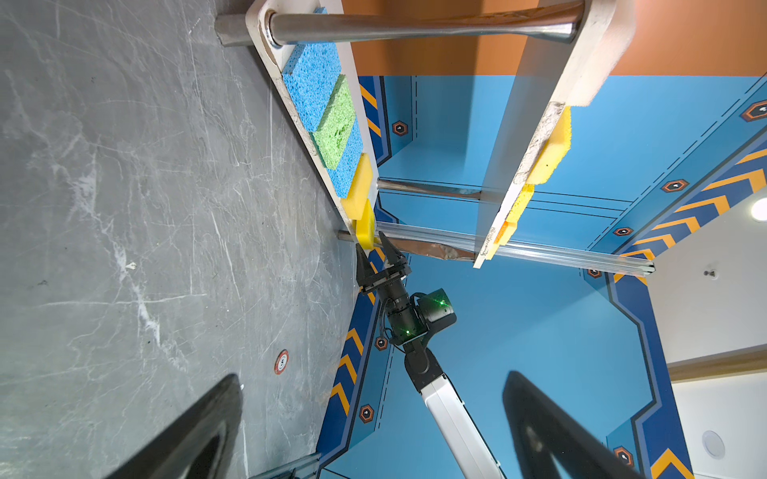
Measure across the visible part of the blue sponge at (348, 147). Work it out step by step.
Actual span ≈ 12.3 cm
Endpoints: (335, 189), (357, 122)
Apparent span = √((357 − 335)² + (189 − 122)²) = 71 px
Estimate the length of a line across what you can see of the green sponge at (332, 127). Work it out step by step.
Actual span ≈ 11.8 cm
Endpoints: (321, 158), (348, 85)
Apparent span = √((348 − 321)² + (158 − 85)²) = 78 px
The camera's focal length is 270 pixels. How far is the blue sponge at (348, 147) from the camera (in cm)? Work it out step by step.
Depth = focal length × actual span ÷ apparent span = 270 × 12.3 ÷ 71 = 46.8 cm
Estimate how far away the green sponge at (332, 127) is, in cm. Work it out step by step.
Depth = focal length × actual span ÷ apparent span = 270 × 11.8 ÷ 78 = 40.8 cm
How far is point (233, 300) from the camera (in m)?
0.360
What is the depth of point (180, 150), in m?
0.263
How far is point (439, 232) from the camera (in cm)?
105.8
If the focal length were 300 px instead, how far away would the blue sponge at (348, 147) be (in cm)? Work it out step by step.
Depth = focal length × actual span ÷ apparent span = 300 × 12.3 ÷ 71 = 52.0 cm
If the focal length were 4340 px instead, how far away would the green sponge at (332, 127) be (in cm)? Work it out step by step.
Depth = focal length × actual span ÷ apparent span = 4340 × 11.8 ÷ 78 = 656.6 cm
